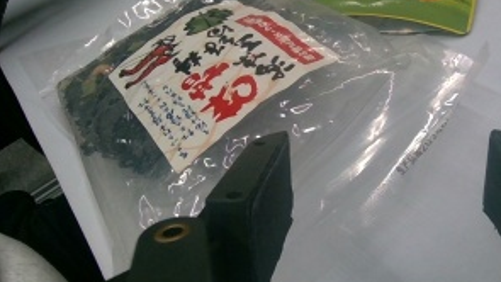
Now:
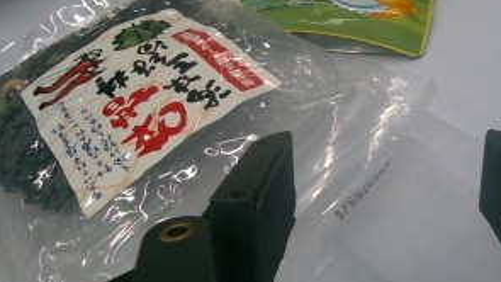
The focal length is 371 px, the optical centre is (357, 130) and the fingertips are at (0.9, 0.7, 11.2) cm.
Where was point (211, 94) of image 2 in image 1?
[276, 68]
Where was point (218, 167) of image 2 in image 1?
[287, 130]
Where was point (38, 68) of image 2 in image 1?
[121, 55]
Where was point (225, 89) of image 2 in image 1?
[288, 63]
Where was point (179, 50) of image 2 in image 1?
[244, 32]
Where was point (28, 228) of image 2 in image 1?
[125, 184]
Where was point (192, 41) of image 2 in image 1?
[255, 24]
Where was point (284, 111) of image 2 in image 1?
[345, 80]
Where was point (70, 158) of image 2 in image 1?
[156, 126]
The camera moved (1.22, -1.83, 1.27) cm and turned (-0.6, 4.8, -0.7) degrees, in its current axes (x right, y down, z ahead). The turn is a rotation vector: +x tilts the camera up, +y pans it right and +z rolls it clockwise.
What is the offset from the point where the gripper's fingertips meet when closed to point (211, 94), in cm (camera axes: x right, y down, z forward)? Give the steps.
In image 1: (276, 68)
Lens distortion: small
Corrected for the turn = (276, 68) rotated by (0.6, -4.8, 0.7) degrees = (243, 61)
Parallax in y = 61 - 94 = -33 px
Pixels from centre = 61 - 130 = -69 px
Depth = (focal length * move down - pixels from centre * move ahead) / parallax = (371 * (-1.83) - (-69) * 1.27) / (-33) = (-678.93 - (-87.63)) / (-33) = -591.3 / (-33) = 17.9 cm
Right of the camera = (x - centre x) * depth / focal length = (211 - 357) * 17.9 / 371 = -7.0 cm
Down from the camera = (y - centre y) * depth / focal length = (94 - 130) * 17.9 / 371 = -1.7 cm
From the fingertips = (right, down, depth) - fingertips = (-7.0, -1.7, 17.9) - (0.9, 0.7, 11.2) = (-7.9, -2.4, 6.7) cm
Between the fingers? no
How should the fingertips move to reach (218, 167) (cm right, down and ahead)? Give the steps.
In image 1: (287, 130)
Lens distortion: small
Corrected for the turn = (287, 130) rotated by (0.6, -4.8, 0.7) degrees = (254, 125)
Parallax in y = 125 - 167 = -42 px
Pixels from centre = 125 - 130 = -5 px
Depth = (focal length * move down - pixels from centre * move ahead) / parallax = (371 * (-1.83) - (-5) * 1.27) / (-42) = (-678.93 - (-6.35)) / (-42) = -672.58 / (-42) = 16.0 cm
Right of the camera = (x - centre x) * depth / focal length = (218 - 357) * 16.0 / 371 = -6.0 cm
Down from the camera = (y - centre y) * depth / focal length = (167 - 130) * 16.0 / 371 = 1.6 cm
From the fingertips = (right, down, depth) - fingertips = (-6.0, 1.6, 16.0) - (0.9, 0.7, 11.2) = (-6.9, 0.9, 4.8) cm
Between the fingers? no
